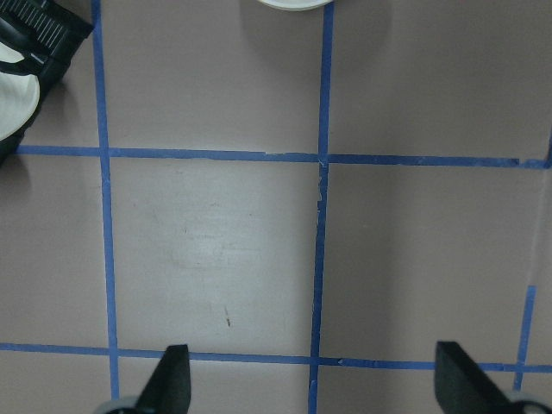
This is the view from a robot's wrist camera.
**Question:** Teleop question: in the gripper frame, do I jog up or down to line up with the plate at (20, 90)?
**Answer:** Up.

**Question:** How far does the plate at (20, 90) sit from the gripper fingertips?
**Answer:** Approx. 0.401 m.

